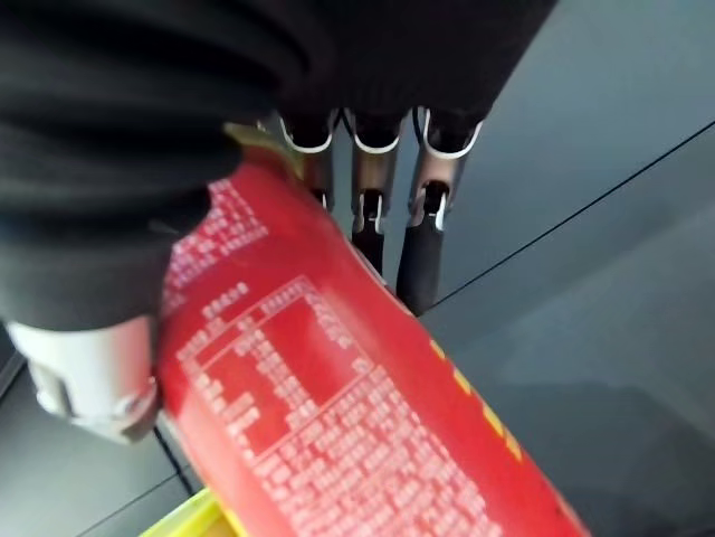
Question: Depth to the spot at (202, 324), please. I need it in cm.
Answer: 8.2 centimetres

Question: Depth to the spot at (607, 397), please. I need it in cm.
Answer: 25.0 centimetres

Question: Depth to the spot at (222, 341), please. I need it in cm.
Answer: 8.1 centimetres

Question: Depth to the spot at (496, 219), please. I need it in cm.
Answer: 26.6 centimetres

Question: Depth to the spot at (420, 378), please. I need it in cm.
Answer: 8.4 centimetres

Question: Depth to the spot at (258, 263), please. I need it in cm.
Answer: 8.6 centimetres

